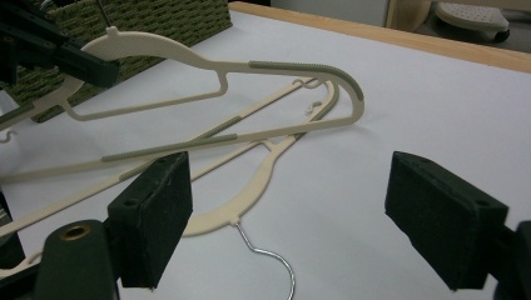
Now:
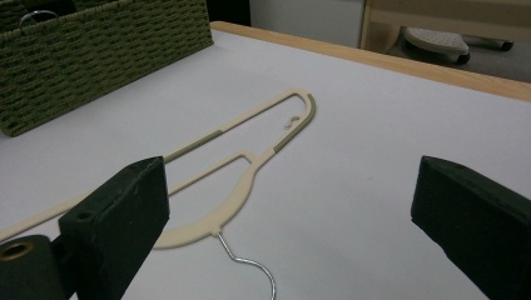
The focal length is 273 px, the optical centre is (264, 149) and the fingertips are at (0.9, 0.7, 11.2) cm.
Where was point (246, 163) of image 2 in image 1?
[265, 150]
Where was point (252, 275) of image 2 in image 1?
[271, 267]
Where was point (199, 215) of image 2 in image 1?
[218, 204]
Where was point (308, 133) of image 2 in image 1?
[330, 119]
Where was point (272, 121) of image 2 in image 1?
[293, 107]
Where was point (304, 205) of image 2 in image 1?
[325, 196]
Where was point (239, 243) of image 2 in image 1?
[258, 233]
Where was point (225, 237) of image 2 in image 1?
[244, 227]
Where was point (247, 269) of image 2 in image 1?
[266, 260]
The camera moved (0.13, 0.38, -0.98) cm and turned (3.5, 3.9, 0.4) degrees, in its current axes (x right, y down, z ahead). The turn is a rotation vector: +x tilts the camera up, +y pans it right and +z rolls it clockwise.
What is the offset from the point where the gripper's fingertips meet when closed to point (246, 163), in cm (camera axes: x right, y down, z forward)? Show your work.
In image 1: (265, 150)
Lens distortion: small
With the camera's turn undone = (265, 150) rotated by (-3.5, -3.9, -0.4) degrees = (246, 167)
Disparity in y = 167 − 163 = 4 px, too small to triangulate
Estimated depth ≈ 29.5 cm
Right of the camera = (x − centre x) × depth / focal length = (246 − 264) × 29.5 / 273 = -1.9 cm
Down from the camera = (y − centre y) × depth / focal length = (163 − 149) × 29.5 / 273 = 1.5 cm
Offset = (right, down, depth) − fingertips = (-1.9, 1.5, 29.5) − (0.9, 0.7, 11.2) = (-2.8, 0.8, 18.3) cm
Would closing now pinch that exact spot? no
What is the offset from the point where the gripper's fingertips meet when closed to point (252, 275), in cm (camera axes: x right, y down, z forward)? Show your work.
In image 1: (271, 267)
Lens distortion: small
With the camera's turn undone = (271, 267) rotated by (-3.5, -3.9, -0.4) degrees = (253, 287)
Disparity in y = 287 − 275 = 12 px
Pixels from centre = 287 − 149 = 138 px
Depth = (focal length × move down − pixels from centre × move ahead) / disparity = (273 × 0.38 − 138 × (-0.98)) / 12 = (103.74 − (-135.24)) / 12 = 238.98 / 12 = 19.9 cm
Right of the camera = (x − centre x) × depth / focal length = (252 − 264) × 19.9 / 273 = -0.9 cm
Down from the camera = (y − centre y) × depth / focal length = (275 − 149) × 19.9 / 273 = 9.2 cm
Offset = (right, down, depth) − fingertips = (-0.9, 9.2, 19.9) − (0.9, 0.7, 11.2) = (-1.8, 8.5, 8.7) cm
Would closing now pinch that exact spot? no
